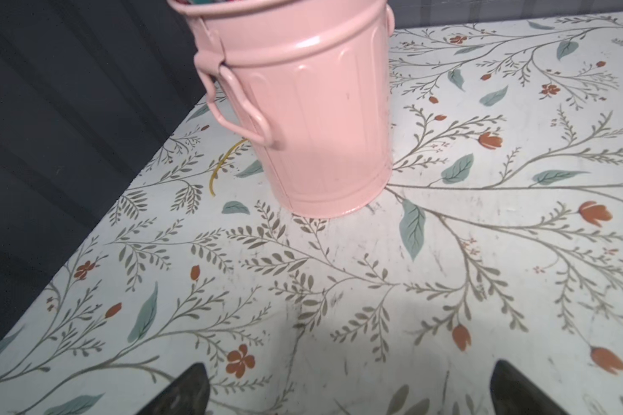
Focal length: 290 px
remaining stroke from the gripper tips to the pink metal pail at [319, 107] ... 0.073 metres
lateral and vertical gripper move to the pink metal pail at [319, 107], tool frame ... left: 0.011 metres / up: 0.071 metres
